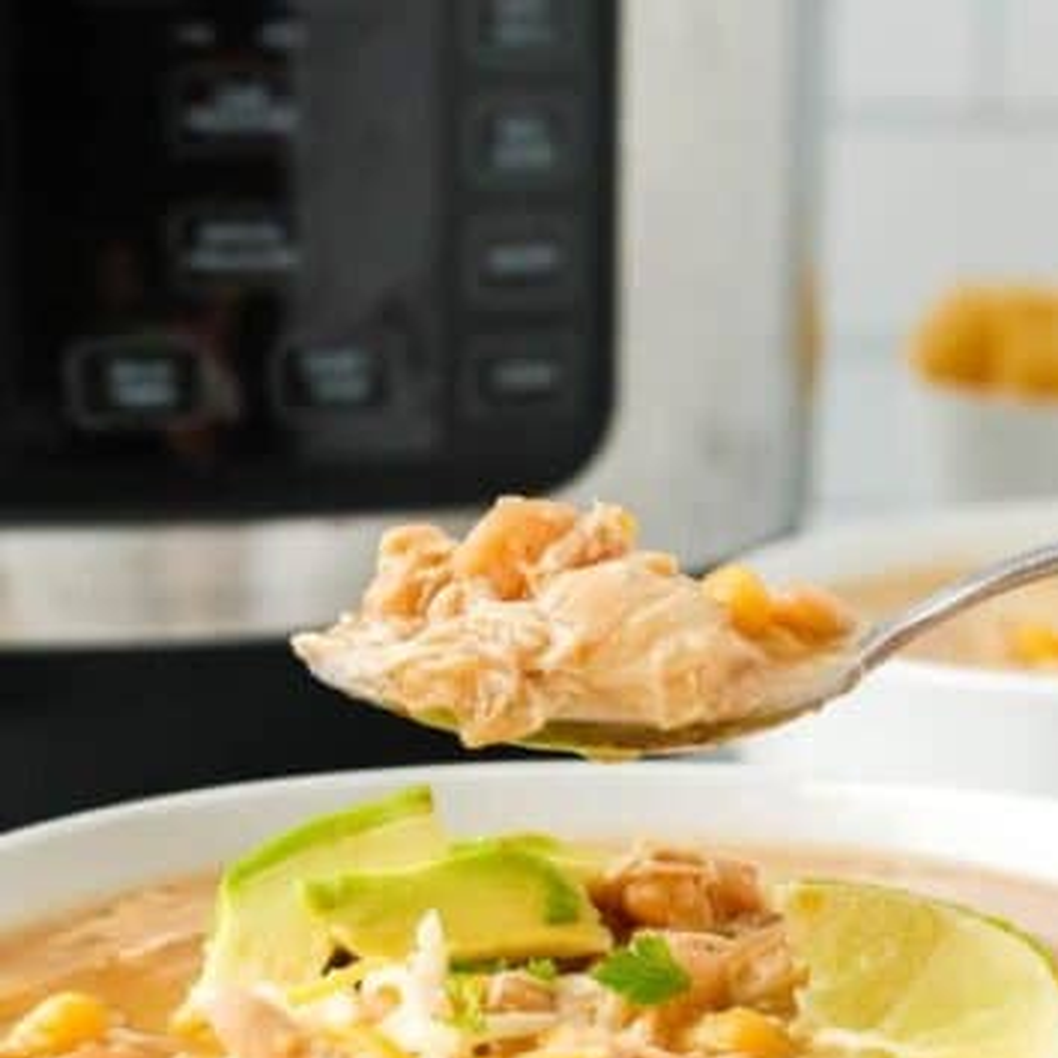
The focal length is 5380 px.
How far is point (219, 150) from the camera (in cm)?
80.2
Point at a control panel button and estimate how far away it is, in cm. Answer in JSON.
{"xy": [132, 384], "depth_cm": 80.9}
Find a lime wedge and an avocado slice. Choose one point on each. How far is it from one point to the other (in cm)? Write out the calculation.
Lime wedge: at (930, 1017), depth ≈ 61.5 cm
Avocado slice: at (464, 904), depth ≈ 64.6 cm
Gap in the image plane ≈ 5.6 cm
Depth gap = 64.6 - 61.5 = 3.1 cm
Total distance = sqrt(gap in the image plane^2 + depth gap^2) = sqrt(5.6^2 + 3.1^2) = 6.4 cm
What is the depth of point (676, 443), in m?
0.857
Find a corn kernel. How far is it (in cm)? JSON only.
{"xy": [742, 1035], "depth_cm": 61.4}
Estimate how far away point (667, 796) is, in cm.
71.7
